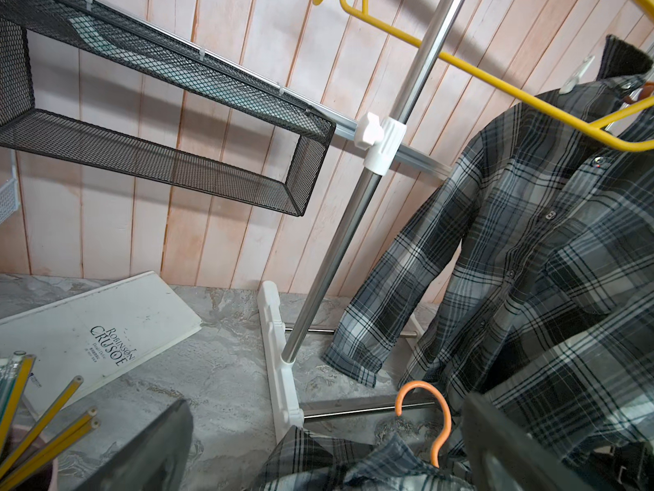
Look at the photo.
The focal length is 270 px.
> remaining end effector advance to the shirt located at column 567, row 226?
Still 27.4 centimeters.
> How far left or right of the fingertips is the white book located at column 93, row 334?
About 33.2 centimeters left, I think.
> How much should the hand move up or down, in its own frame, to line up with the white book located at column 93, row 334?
The gripper should go 18.7 centimeters down.
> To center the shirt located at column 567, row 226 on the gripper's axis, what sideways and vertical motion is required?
It's 31.7 centimeters right and 4.7 centimeters down in the gripper's frame.
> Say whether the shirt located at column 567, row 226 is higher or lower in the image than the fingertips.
The shirt located at column 567, row 226 is higher in the image.
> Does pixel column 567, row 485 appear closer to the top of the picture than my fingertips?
No.
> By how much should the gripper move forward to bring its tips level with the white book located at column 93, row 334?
23.6 centimeters forward.
